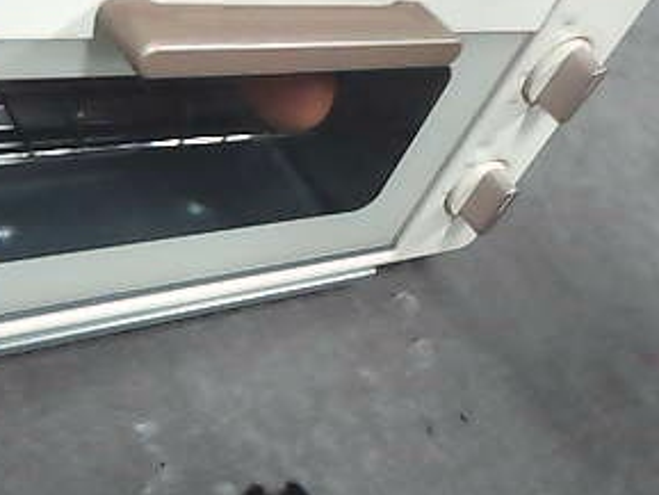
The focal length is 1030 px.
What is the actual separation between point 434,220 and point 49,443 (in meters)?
0.230

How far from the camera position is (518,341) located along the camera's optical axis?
1.945 feet

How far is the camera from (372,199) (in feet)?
1.631

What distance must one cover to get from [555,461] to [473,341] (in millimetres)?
79

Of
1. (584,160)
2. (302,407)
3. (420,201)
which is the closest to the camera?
(302,407)

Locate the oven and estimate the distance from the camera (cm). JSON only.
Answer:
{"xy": [147, 35], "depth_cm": 30.1}

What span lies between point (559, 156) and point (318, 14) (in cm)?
44.9

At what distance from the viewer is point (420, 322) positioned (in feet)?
1.864

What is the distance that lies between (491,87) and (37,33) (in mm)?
235

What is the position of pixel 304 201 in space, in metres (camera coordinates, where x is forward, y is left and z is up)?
(0.466, 0.011, 0.021)

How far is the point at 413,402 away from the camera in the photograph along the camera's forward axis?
0.522 meters

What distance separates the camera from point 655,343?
64.7 centimetres

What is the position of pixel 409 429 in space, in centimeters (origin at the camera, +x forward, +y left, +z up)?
(50.7, -3.9, -8.9)

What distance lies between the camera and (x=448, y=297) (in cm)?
59.4

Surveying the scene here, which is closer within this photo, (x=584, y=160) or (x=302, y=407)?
(x=302, y=407)

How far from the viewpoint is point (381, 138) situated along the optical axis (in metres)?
0.461

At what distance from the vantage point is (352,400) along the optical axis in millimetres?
505
